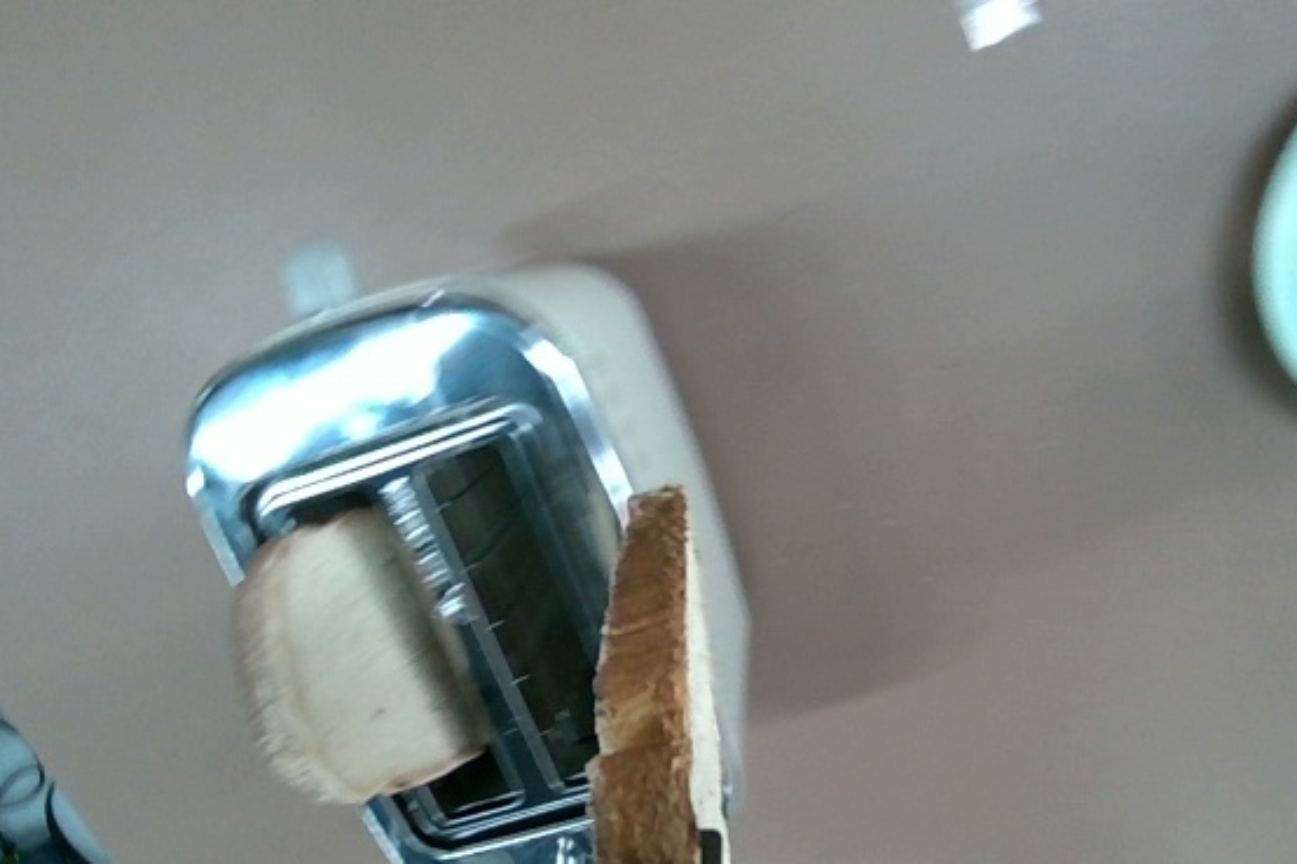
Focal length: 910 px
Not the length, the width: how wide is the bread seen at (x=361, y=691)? ~6.9 centimeters
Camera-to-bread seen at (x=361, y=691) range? ~30.8 centimeters
